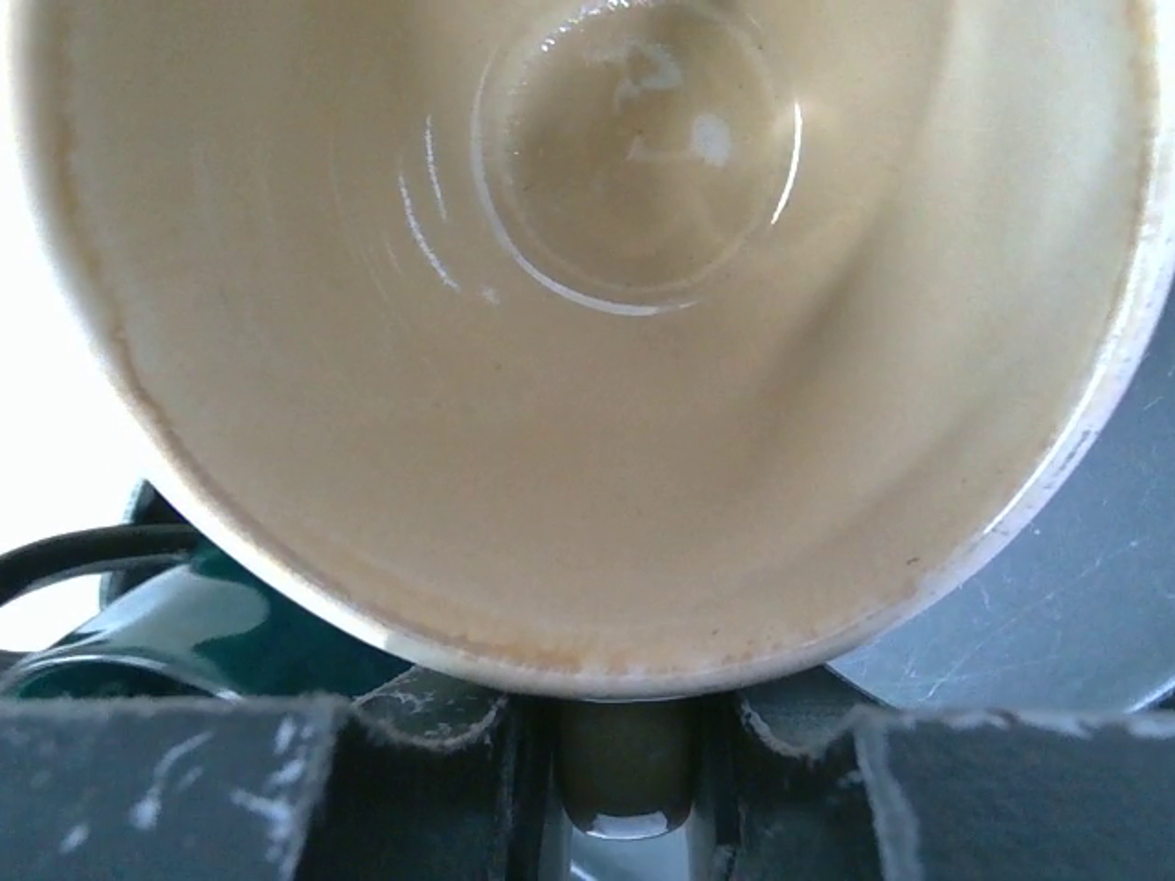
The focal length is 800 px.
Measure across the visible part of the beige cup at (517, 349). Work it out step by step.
Real size ≈ 9.7 cm
Edges: (92, 349), (1141, 349)
Size in the image = 1141 - 92 = 1049 px
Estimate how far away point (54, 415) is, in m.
0.226
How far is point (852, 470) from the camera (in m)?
0.093
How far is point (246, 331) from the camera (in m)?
0.091
